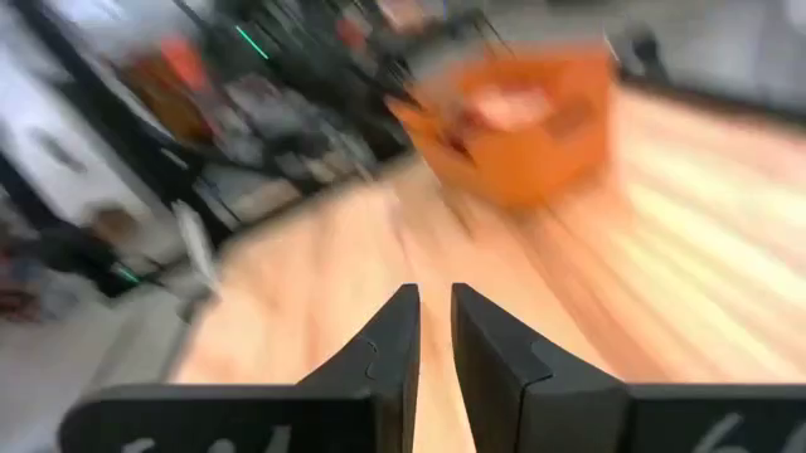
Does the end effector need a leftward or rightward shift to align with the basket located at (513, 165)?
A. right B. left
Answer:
A.
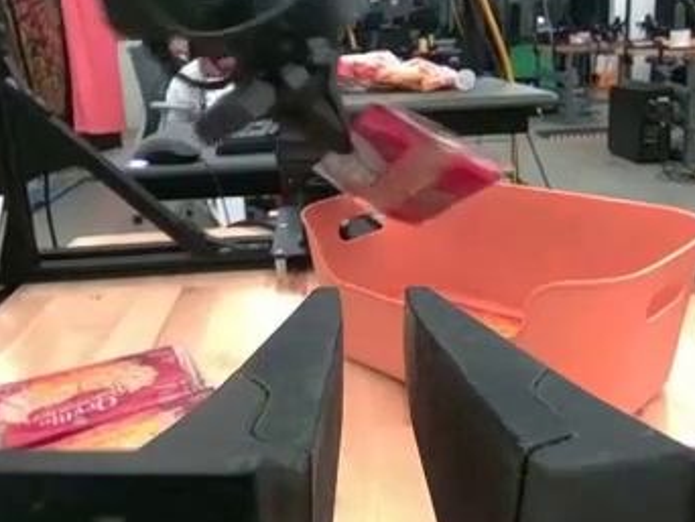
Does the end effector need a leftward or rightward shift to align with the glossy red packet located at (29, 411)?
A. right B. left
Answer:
B.
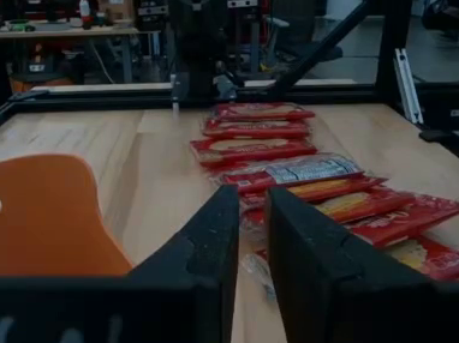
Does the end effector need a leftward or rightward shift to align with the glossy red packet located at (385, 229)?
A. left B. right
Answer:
B.
